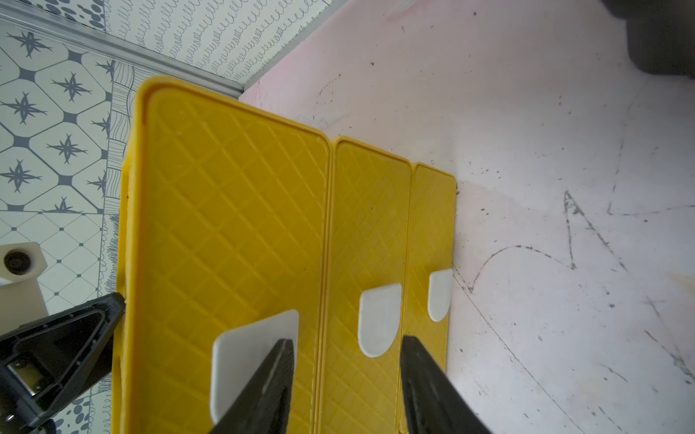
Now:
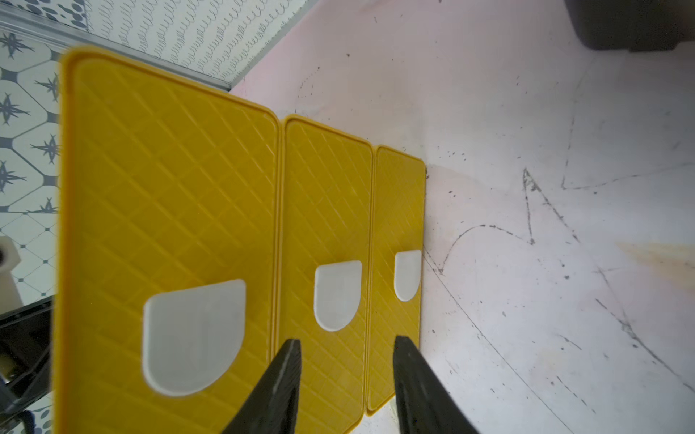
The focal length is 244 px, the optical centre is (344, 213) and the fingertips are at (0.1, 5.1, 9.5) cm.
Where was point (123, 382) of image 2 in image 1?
[184, 420]
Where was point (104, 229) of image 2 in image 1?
[171, 265]
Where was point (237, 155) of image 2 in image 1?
[292, 181]
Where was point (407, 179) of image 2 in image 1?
[441, 196]
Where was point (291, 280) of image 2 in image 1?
[336, 306]
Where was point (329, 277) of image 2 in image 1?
[373, 303]
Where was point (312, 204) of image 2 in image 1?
[356, 227]
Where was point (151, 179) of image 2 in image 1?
[215, 211]
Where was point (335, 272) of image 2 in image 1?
[378, 297]
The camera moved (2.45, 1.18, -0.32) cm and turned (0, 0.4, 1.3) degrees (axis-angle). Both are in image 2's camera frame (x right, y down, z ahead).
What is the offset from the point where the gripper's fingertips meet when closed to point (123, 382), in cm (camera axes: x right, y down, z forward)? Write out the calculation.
Match in image 1: (184, 420)
Lens distortion: small
With the camera's turn undone = (184, 420) rotated by (0, -0.4, -1.3) degrees = (186, 425)
Disparity in x = 186 - 123 = 63 px
Pixels from centre = 186 - 344 = -158 px
Depth = (focal length * move right - pixels from centre * move ahead) / disparity = (244 * 2.45 - (-158) * (-0.32)) / 63 = (597.8 - 50.56) / 63 = 547.24 / 63 = 8.7 cm
Right of the camera ~ -7.9 cm
Down from the camera ~ 5.7 cm
From the fingertips = (right, down, depth) - fingertips = (-7.9, 5.7, 8.7) - (0.1, 5.1, 9.5) = (-8.0, 0.6, -0.8) cm
Would closing now pinch that exact spot? no
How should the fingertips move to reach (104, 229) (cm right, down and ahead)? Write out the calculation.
Match in image 1: (171, 265)
Lens distortion: small
With the camera's turn undone = (171, 265) rotated by (0, -0.4, -1.3) degrees = (170, 269)
Disparity in x = 170 - 104 = 66 px
Pixels from centre = 170 - 344 = -174 px
Depth = (focal length * move right - pixels from centre * move ahead) / disparity = (244 * 2.45 - (-174) * (-0.32)) / 66 = (597.8 - 55.68) / 66 = 542.12 / 66 = 8.2 cm
Right of the camera = (x - centre x) * depth / focal length = (104 - 344) * 8.2 / 244 = -8.1 cm
Down from the camera = (y - centre y) * depth / focal length = (229 - 213) * 8.2 / 244 = 0.5 cm
From the fingertips = (right, down, depth) - fingertips = (-8.1, 0.5, 8.2) - (0.1, 5.1, 9.5) = (-8.2, -4.6, -1.3) cm
Would closing now pinch that exact spot? no
